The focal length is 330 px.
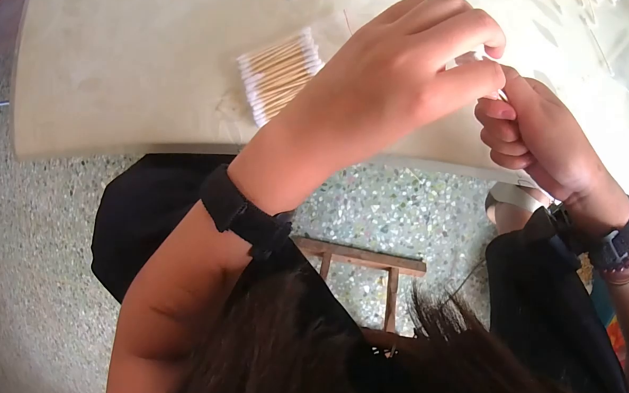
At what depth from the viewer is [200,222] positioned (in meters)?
0.196

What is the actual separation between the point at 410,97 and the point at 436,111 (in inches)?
0.52

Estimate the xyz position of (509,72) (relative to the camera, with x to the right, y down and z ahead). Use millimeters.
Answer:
(120, -83, 169)

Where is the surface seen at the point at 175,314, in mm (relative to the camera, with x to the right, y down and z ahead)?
(-93, 75, 191)

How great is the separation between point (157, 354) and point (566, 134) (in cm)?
30.7

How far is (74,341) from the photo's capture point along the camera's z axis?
0.994 meters

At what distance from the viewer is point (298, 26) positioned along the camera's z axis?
27.2cm

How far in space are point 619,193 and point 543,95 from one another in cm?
8.7

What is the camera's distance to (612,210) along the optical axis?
149 mm

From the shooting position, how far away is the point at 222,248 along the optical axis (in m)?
0.192

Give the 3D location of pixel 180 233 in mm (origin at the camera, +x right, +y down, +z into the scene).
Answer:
(-88, 22, 201)

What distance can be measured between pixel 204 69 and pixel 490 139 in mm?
262

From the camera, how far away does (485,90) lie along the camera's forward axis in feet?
0.437

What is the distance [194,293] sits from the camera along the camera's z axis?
191 millimetres

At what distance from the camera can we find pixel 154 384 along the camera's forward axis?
0.189m

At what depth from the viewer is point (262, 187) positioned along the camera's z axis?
0.587 feet

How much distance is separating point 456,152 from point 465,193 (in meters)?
0.446
